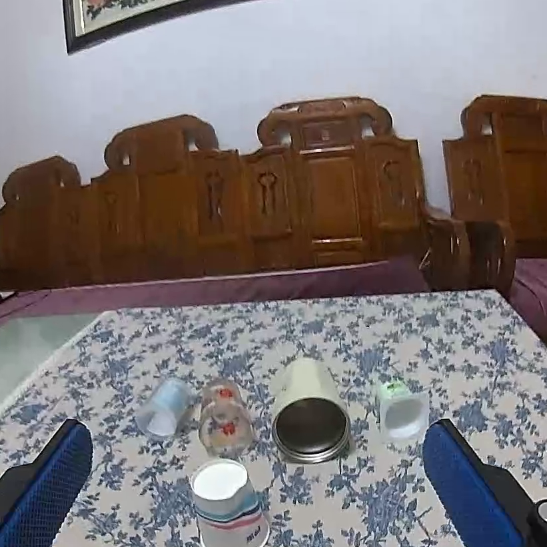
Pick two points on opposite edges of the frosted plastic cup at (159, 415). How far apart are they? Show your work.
Real span ≈ 9.1 cm
Edges: (149, 435), (179, 379)
Span in the image = √((179 - 149)² + (435 - 379)²) = 64 px
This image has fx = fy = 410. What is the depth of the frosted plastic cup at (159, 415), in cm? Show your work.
Distance = focal length · real span / span in the image = 410 · 9.1 / 64 = 58.3 cm
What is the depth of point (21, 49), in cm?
156.2
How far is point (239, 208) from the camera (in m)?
1.588
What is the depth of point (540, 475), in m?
0.355
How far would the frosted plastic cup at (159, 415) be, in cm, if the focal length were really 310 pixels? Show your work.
Distance = focal length · real span / span in the image = 310 · 9.1 / 64 = 44.1 cm
